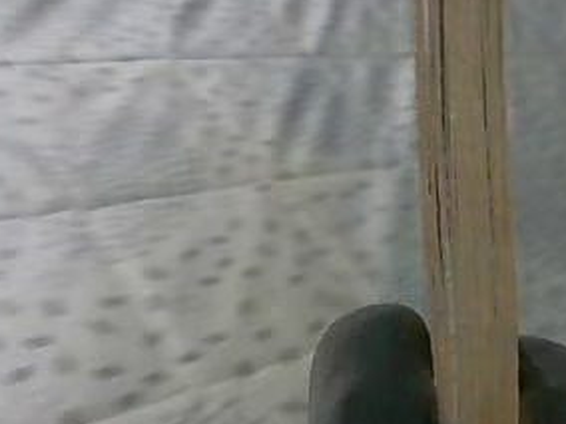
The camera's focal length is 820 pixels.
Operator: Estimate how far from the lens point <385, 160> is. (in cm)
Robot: Roughly 47.0 centimeters from the viewpoint.
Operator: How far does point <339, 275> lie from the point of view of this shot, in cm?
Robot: That's 38.6 centimeters.
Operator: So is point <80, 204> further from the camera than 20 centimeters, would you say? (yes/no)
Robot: yes
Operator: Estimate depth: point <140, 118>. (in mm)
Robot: 428 millimeters.
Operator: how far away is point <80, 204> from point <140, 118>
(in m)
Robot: Just about 0.073 meters.
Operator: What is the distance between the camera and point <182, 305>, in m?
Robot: The depth is 0.344 meters.
